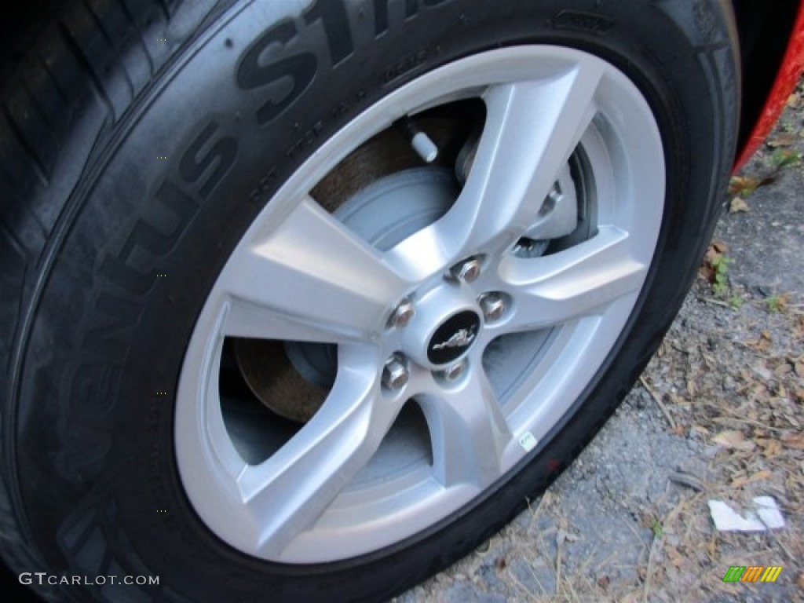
Need to know if the wheel spoke seen at 510,166 is further from the camera than the white paper scrap seen at 750,517.
A: No
B: Yes
=> A: No
Please report the distance between the lens and the silver alloy wheel seen at 368,287.
A: 100.9 centimetres
B: 183.1 centimetres
=> A: 100.9 centimetres
How far back from the lens is the wheel center cap seen at 454,338?
A: 107.9 centimetres
B: 30.9 centimetres
C: 57.7 centimetres
=> A: 107.9 centimetres
If I'm looking through this camera, how far away is the spot at 416,174?
A: 54.4 centimetres
B: 109.4 centimetres
=> B: 109.4 centimetres
Can you tell how far the spot at 197,276 is from the camera?
A: 91.5 centimetres
B: 21.1 centimetres
C: 43.9 centimetres
=> A: 91.5 centimetres
How far from the silver alloy wheel seen at 368,287 is the white paper scrap seen at 750,517?
A: 50.5 centimetres
B: 86.9 centimetres
=> A: 50.5 centimetres
Of the two, the spot at 348,12 and the spot at 673,210, which is closest to the camera?
A: the spot at 348,12
B: the spot at 673,210
=> A: the spot at 348,12
